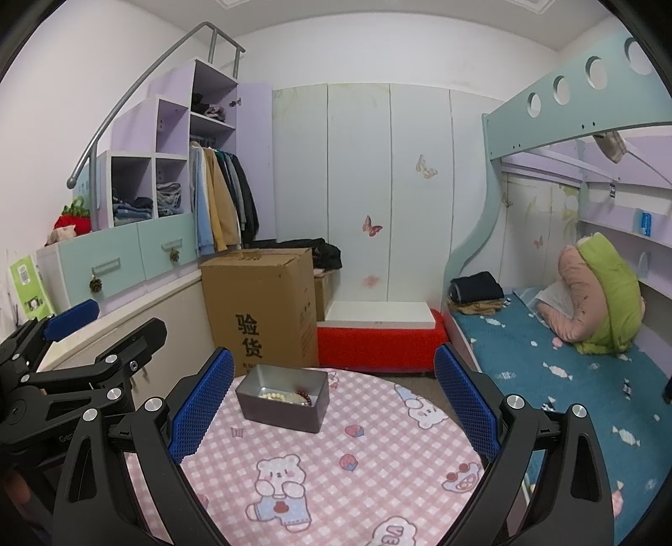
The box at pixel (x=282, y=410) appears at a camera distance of 0.4 metres.
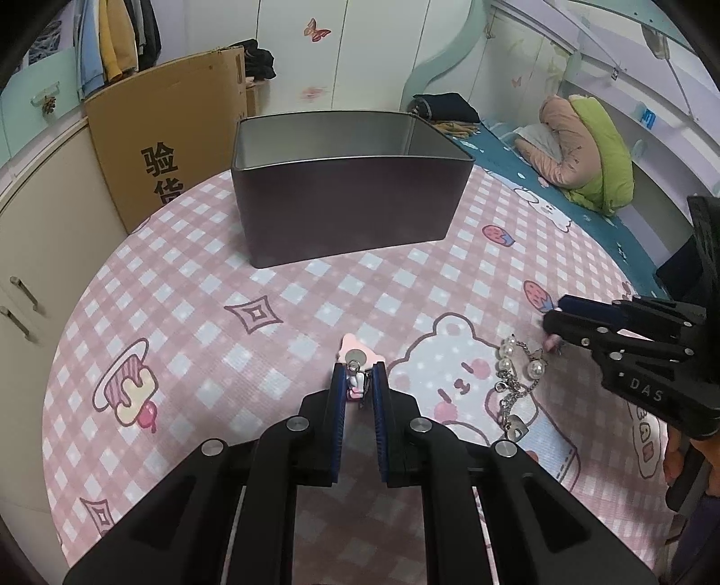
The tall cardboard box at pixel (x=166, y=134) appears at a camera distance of 0.5 metres.
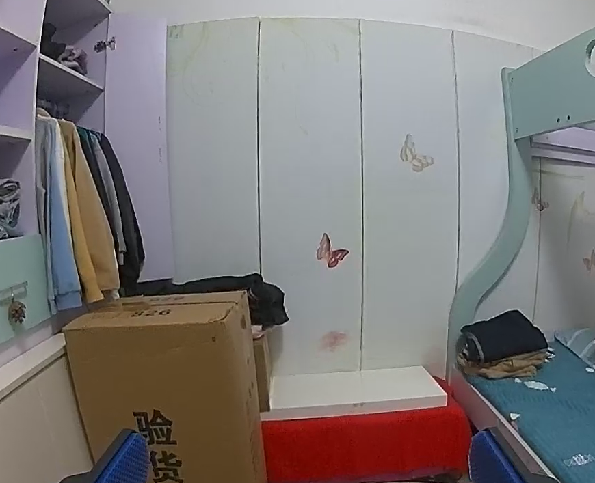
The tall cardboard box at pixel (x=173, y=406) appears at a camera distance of 0.9 metres.
